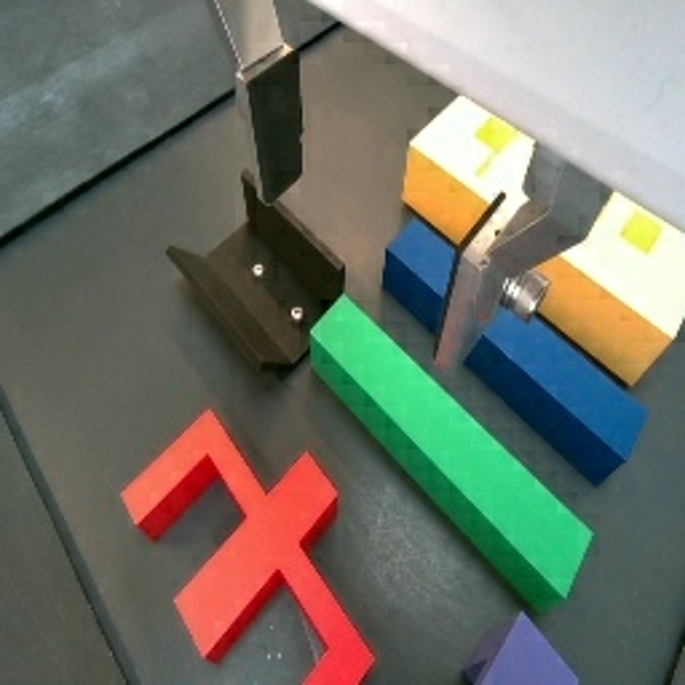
Query: Tell me how far into the scene the blue bar at pixel column 509, row 351 sits, measured from the camera.
1. 4.8 cm
2. 29.6 cm
3. 16.2 cm
4. 8.8 cm
Result: 2
Query: Is the fixture at pixel column 263, row 287 in front of point column 129, row 456, as seen from the camera?
1. No
2. Yes
Result: 1
Query: what depth is point column 255, row 624 at
1. 16.8 cm
2. 25.2 cm
Result: 2
Query: Point column 183, row 472 vs point column 325, row 370, which is nearer the lens?
1. point column 183, row 472
2. point column 325, row 370
Result: 1
Query: Camera distance of point column 616, row 552?
1. 58.0 cm
2. 27.3 cm
Result: 2
Query: Compute the depth of point column 25, row 477 in camera coordinates.
1. 7.5 cm
2. 53.8 cm
3. 14.5 cm
4. 27.9 cm
Result: 4
Query: what is distance of point column 429, row 533 to the camera
1. 27.8 cm
2. 15.5 cm
Result: 1
Query: What distance is there between point column 325, row 370 and the fixture at pixel column 263, row 287?
1. 8.7 cm
2. 4.8 cm
3. 1.4 cm
4. 2.6 cm
Result: 1
